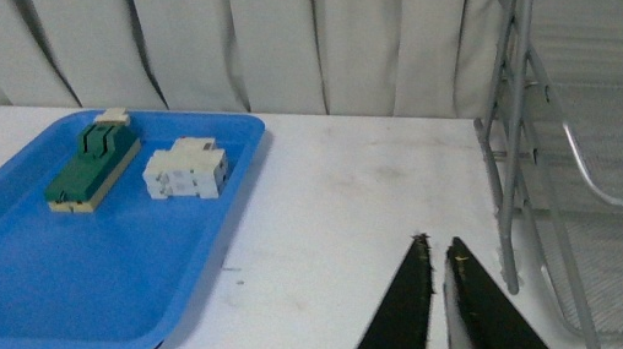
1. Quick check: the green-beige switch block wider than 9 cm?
no
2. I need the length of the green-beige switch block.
12.8 cm
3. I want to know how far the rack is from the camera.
43.5 cm
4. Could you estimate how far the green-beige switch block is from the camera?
53.0 cm
